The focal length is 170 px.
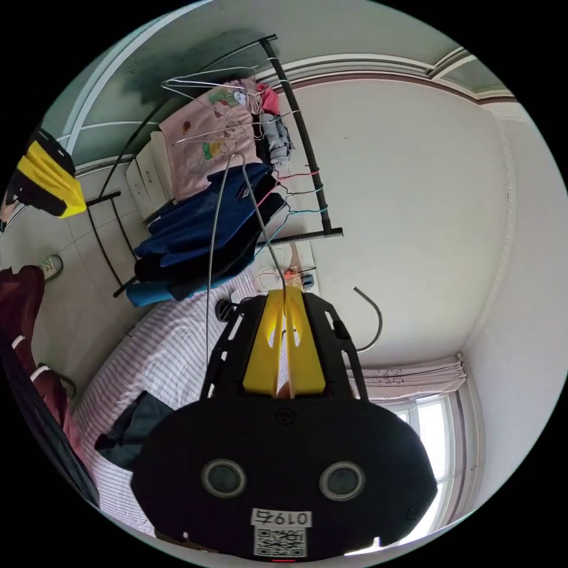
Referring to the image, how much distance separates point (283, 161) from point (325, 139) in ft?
1.840

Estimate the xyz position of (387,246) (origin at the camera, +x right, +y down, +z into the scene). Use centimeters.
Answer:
(91.6, -37.0, 131.5)

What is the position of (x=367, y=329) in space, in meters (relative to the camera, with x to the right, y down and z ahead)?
(0.992, 0.513, 1.839)

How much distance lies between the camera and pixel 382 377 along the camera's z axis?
2.028 metres

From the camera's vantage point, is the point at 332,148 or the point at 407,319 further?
the point at 407,319

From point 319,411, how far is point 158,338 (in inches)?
40.85

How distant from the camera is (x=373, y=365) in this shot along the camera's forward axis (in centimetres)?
217.8

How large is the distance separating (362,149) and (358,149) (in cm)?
3.9

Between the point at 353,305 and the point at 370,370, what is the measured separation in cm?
135.1

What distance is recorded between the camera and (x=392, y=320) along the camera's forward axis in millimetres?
1682

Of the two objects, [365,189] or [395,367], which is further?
[395,367]

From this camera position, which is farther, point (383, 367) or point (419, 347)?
point (383, 367)

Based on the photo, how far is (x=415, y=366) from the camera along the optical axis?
6.150 ft

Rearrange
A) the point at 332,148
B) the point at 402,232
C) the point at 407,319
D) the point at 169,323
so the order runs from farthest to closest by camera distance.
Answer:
the point at 407,319 → the point at 402,232 → the point at 332,148 → the point at 169,323

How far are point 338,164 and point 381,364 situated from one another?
260.4 centimetres

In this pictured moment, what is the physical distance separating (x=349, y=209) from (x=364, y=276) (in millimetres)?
656

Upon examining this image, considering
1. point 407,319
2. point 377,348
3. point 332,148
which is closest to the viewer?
point 332,148

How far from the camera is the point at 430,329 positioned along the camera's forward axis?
1.577 m

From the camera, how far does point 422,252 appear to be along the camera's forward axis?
122.4 centimetres

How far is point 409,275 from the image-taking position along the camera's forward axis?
1373 millimetres

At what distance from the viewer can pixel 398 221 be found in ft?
3.854

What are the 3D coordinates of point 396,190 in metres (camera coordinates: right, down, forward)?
(0.914, -0.796, 1.053)

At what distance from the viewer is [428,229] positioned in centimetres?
110.3
